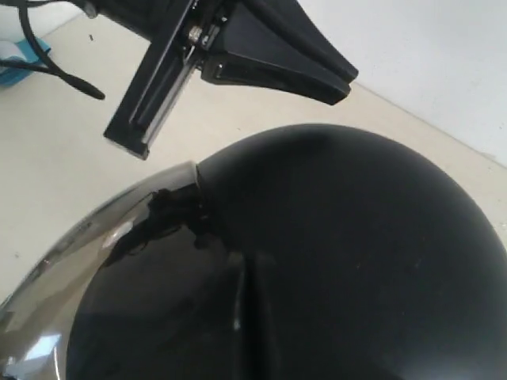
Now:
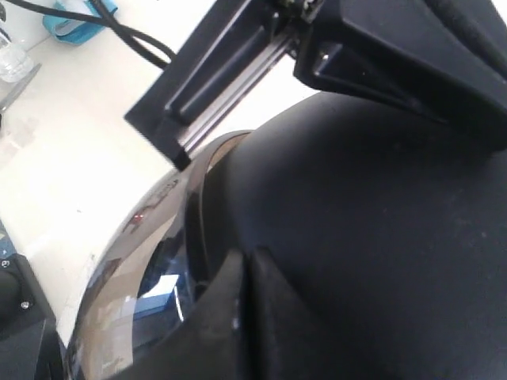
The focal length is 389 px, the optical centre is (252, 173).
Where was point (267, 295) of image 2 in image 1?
on the gripper
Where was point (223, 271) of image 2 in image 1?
on the gripper
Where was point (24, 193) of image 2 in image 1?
out of view
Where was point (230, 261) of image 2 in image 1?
on the gripper
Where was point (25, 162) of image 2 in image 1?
out of view
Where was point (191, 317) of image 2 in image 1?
on the gripper
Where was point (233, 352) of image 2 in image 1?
on the gripper
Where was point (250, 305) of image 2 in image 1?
on the gripper
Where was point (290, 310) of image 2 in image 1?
on the gripper
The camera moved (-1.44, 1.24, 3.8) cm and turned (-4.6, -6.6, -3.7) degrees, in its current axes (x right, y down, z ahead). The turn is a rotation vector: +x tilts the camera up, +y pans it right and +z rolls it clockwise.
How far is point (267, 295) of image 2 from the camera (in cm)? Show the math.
In image 1: it moves with the camera, so can't triangulate
Depth by eye ≈ 8.8 cm
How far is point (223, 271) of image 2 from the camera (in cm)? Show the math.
In image 1: it moves with the camera, so can't triangulate
Depth by eye ≈ 10.0 cm
